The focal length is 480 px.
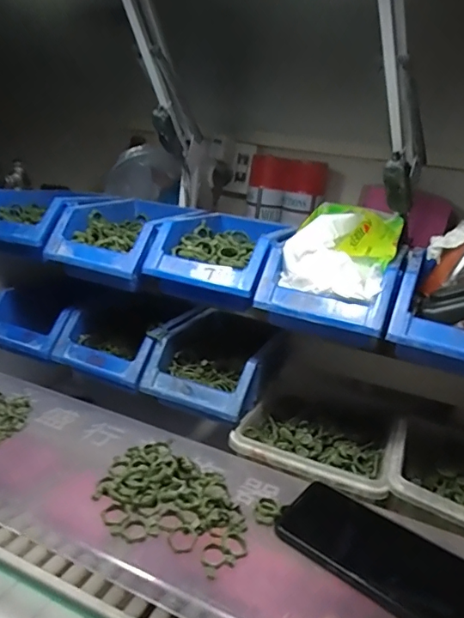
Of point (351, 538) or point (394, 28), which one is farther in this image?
point (351, 538)

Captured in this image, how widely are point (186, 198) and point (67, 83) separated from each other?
0.280 m

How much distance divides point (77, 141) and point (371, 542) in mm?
827

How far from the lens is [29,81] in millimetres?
676

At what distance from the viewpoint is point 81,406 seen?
0.548m

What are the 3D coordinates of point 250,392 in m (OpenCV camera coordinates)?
(0.020, 0.092, 0.527)

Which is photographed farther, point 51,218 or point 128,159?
point 128,159

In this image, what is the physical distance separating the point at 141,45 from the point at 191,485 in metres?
0.474

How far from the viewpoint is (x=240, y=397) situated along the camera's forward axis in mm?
507

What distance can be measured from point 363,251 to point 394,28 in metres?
0.203

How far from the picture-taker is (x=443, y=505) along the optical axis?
427 mm

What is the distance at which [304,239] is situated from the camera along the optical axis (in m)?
0.478

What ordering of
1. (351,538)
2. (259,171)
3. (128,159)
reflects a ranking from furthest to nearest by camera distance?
1. (259,171)
2. (128,159)
3. (351,538)

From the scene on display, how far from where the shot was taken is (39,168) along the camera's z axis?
0.897m

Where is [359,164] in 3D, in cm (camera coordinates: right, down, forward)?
(21.6, -24.5, 81.2)

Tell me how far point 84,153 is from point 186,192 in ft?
1.274

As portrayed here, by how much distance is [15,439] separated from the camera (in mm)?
482

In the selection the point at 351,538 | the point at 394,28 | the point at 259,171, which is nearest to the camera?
the point at 394,28

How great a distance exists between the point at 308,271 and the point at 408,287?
9.4cm

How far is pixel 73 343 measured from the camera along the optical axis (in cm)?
58.7

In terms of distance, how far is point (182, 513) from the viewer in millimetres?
394

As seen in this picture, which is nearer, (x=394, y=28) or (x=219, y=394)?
(x=394, y=28)

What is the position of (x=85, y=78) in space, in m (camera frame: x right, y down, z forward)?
(-0.239, -0.377, 0.784)
